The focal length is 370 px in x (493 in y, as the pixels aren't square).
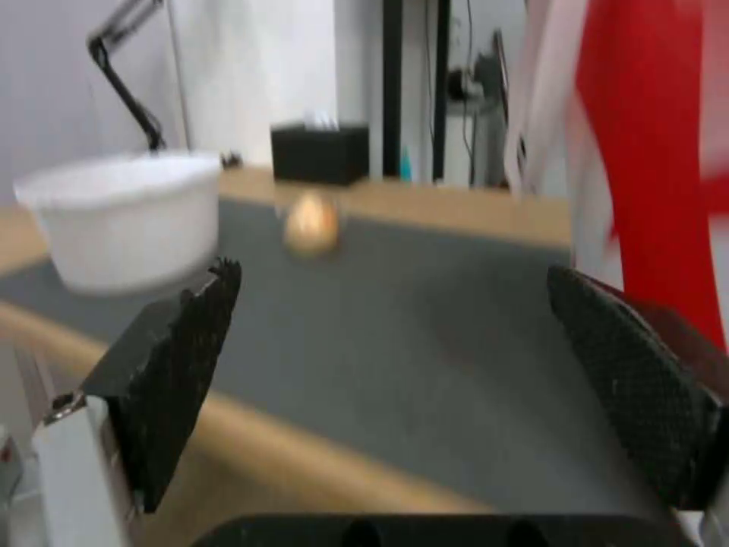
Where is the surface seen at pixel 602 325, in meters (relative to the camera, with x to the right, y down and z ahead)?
(0.063, 0.010, 0.097)

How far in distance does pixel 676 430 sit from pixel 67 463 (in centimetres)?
11.3

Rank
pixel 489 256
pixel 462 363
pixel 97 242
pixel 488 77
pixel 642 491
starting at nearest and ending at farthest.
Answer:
pixel 642 491 < pixel 462 363 < pixel 97 242 < pixel 489 256 < pixel 488 77

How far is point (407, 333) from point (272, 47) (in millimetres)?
762

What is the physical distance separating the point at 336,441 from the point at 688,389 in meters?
0.219

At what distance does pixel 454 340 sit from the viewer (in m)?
0.352

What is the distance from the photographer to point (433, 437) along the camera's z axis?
260 mm

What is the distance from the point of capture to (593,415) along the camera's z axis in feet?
0.882

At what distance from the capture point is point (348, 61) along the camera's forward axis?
2.961 ft

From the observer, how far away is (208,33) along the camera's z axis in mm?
976

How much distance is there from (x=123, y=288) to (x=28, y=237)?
1.154 feet

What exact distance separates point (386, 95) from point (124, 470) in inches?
37.79

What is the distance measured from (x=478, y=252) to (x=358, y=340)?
23.5cm

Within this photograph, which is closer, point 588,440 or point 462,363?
point 588,440

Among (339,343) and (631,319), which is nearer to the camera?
(631,319)

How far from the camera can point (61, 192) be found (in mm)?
491

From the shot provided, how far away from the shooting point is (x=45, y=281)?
0.489 meters

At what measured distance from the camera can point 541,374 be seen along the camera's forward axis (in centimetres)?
30.6

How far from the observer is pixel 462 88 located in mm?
2058

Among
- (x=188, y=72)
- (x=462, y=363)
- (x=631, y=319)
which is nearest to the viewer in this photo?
(x=631, y=319)

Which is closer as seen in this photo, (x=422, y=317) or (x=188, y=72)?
(x=422, y=317)

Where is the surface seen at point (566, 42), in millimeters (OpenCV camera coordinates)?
(116, -100, 212)

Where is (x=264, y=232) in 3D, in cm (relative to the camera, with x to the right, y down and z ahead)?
(-16.7, -5.1, 61.1)
